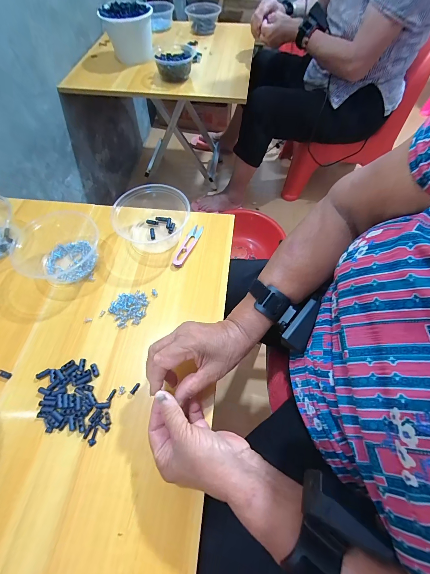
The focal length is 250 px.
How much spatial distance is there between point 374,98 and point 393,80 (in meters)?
0.065

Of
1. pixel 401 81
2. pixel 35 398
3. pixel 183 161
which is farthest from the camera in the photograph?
pixel 183 161

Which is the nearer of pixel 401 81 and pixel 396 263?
pixel 396 263

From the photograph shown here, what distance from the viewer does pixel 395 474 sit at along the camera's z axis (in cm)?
18.2

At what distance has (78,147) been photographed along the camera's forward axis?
89.8cm

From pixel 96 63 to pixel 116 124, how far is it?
24.7 cm

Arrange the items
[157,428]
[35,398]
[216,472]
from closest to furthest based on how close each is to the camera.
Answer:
[216,472] < [157,428] < [35,398]

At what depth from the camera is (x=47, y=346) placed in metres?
0.384

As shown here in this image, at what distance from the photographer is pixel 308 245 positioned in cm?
30.6

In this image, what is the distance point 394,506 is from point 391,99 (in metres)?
1.098

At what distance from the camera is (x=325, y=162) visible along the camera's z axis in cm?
102.7

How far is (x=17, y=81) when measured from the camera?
62.7 centimetres

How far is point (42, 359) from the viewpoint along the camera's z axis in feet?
1.228

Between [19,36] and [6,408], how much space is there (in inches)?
33.34

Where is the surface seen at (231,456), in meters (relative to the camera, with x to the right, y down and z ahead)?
(0.016, 0.166, 0.246)

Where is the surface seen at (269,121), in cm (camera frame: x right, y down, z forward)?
(19.3, -58.9, 89.0)

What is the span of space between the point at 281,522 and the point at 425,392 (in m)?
0.162

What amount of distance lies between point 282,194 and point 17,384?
1.212m

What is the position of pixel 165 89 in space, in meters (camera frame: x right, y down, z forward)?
(-0.150, -0.603, 0.765)

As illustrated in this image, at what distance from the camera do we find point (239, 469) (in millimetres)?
239

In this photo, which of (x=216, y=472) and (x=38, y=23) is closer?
(x=216, y=472)

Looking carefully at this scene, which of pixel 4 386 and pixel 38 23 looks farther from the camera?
pixel 38 23

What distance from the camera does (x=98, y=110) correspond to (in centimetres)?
96.7
